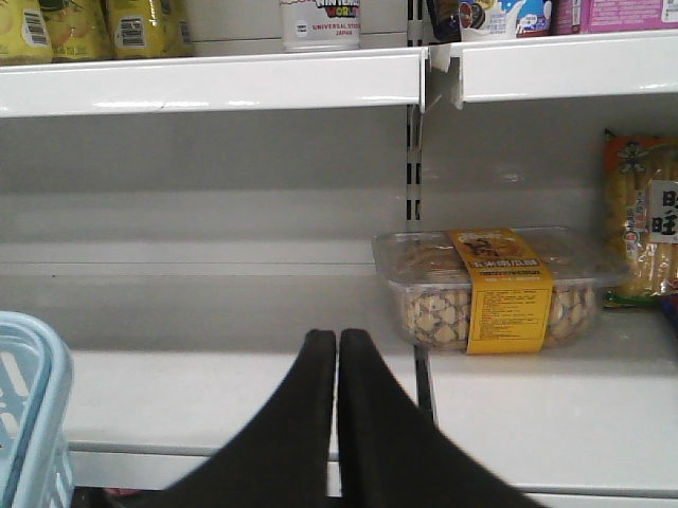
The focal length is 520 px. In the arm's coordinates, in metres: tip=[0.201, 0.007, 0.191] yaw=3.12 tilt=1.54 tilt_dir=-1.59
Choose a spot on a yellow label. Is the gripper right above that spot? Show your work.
Yellow label: pixel (512, 280)
Spot straight below the gripper: below the picture
Gap right in the picture ≈ 0.153 m
Gap up in the picture ≈ 0.327 m
Picture right, in the arm's axes = (cos(yaw), sin(yaw)) = (cos(3.12), sin(3.12)) = (-1.000, 0.022)
Picture up, in the arm's axes = (-sin(yaw), cos(yaw)) = (-0.022, -1.000)
Move = gap right × picture right + gap up × picture up = 0.153 × (-1.000, 0.022) + 0.327 × (-0.022, -1.000) = (-0.160, -0.324) m
Goal = tip + move = (0.201, 0.007) + (-0.160, -0.324) = (0.041, -0.317) m
Length of the move = √((-0.160)² + (-0.324)²) = 0.361 m
Lined up (within 0.02 m)? 0.361 ≥ 0.02, so no
